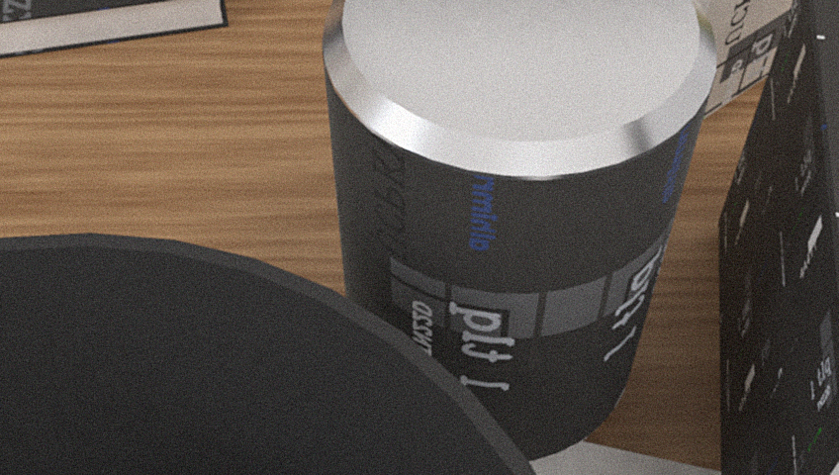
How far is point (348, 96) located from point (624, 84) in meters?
0.048

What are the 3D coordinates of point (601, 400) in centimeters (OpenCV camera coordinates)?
(4.3, 3.8, 24.3)

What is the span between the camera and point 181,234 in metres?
0.304

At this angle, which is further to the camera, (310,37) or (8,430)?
(310,37)

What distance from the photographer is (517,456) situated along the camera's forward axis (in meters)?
0.150

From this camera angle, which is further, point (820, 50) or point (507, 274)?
point (820, 50)

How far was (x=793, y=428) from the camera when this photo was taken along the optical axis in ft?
0.629

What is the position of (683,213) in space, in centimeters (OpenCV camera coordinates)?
(7.9, -0.7, 30.9)

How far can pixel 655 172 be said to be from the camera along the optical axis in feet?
0.597

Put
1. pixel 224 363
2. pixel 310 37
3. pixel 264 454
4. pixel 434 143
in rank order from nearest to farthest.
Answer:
pixel 434 143 → pixel 224 363 → pixel 264 454 → pixel 310 37

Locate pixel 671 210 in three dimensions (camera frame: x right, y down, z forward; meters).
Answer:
(0.049, -0.005, 0.202)

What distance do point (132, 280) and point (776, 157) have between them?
0.481ft

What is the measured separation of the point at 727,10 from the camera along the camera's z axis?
11.71 inches

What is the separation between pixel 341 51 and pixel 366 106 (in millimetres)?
14

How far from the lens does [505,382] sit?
220mm

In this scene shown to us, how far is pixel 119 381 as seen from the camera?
20.6 centimetres

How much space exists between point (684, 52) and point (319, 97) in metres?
0.177

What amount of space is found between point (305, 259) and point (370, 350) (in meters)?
0.132

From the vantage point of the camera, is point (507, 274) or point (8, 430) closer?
point (507, 274)

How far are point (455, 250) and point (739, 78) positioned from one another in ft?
0.596

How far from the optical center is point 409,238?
19.3 centimetres

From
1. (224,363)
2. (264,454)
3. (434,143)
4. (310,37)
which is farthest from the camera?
(310,37)

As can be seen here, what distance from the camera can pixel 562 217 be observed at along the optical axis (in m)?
0.180
